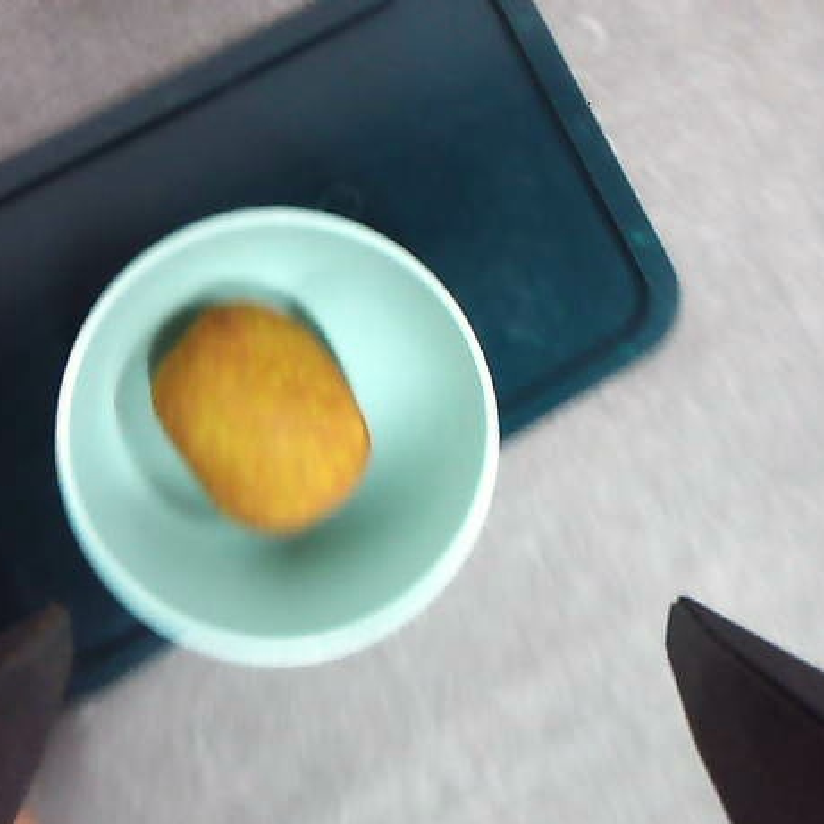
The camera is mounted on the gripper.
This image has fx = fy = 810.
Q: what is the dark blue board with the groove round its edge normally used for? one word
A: Cutting
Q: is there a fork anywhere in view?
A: No, no fork in view.
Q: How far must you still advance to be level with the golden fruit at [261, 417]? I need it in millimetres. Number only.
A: 118
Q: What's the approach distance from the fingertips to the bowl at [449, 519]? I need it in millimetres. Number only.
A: 112
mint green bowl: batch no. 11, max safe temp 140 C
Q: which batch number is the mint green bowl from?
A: The mint green bowl is from batch no. 11.
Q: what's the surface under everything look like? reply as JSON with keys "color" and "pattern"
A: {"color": "light grey", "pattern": "mottled"}
